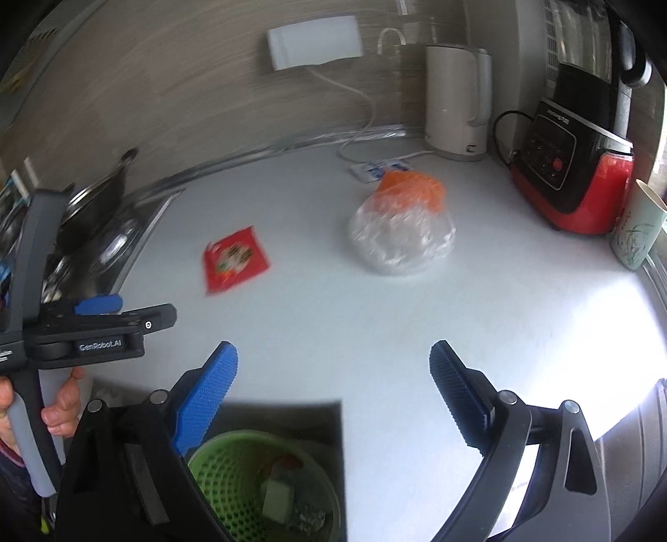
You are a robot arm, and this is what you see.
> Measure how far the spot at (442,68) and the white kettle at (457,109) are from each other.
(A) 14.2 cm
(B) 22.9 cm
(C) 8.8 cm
C
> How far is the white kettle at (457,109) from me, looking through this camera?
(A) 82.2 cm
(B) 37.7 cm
B
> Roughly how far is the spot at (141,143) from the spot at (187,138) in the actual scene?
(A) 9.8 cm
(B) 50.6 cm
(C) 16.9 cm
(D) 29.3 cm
C
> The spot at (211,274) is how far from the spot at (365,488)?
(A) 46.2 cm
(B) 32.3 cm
B
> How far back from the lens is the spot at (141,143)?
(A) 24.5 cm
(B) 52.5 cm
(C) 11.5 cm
B
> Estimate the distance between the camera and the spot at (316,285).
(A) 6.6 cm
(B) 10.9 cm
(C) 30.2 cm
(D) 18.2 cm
C
